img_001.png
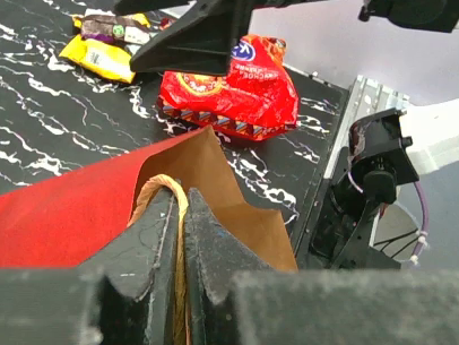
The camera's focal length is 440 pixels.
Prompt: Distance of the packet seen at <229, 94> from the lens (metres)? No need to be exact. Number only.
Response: 0.61

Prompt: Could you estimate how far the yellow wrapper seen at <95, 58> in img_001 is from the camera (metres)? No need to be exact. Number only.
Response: 0.63

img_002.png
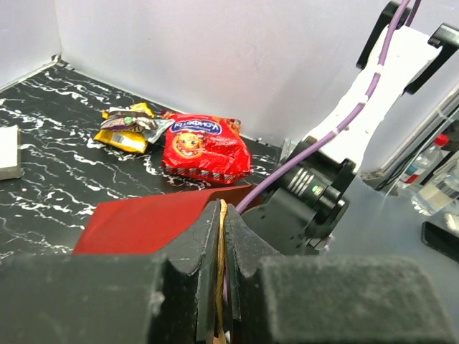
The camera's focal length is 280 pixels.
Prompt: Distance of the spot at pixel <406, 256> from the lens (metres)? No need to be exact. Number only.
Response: 0.64

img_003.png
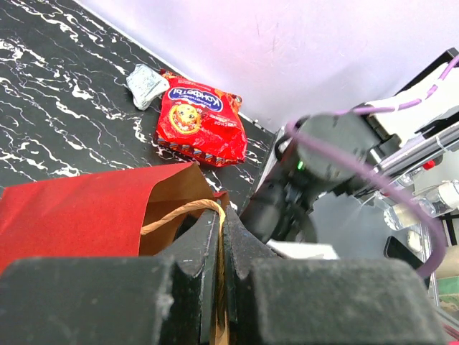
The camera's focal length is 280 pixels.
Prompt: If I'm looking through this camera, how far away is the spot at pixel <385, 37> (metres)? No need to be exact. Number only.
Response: 0.56

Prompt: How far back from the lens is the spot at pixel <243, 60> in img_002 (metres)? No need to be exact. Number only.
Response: 0.70

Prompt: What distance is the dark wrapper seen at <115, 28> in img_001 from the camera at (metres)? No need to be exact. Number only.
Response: 0.65

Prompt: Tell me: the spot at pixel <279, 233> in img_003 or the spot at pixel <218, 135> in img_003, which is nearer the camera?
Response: spot at pixel <279, 233> in img_003

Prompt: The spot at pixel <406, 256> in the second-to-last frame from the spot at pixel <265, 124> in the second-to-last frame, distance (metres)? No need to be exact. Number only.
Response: 0.48

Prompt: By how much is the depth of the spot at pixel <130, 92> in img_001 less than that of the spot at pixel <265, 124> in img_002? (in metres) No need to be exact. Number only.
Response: 0.17

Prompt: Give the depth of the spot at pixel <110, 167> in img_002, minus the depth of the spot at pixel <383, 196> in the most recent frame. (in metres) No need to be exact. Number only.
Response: -0.24

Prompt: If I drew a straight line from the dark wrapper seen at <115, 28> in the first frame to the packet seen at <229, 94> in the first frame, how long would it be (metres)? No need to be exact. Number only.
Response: 0.21

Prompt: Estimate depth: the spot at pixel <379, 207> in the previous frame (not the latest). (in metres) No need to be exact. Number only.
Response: 0.74

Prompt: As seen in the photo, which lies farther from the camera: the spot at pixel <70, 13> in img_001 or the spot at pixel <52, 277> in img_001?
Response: spot at pixel <70, 13> in img_001

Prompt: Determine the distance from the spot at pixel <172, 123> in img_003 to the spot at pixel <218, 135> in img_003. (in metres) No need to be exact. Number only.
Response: 0.10

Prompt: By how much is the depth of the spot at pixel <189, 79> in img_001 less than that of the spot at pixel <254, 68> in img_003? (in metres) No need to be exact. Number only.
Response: 0.10

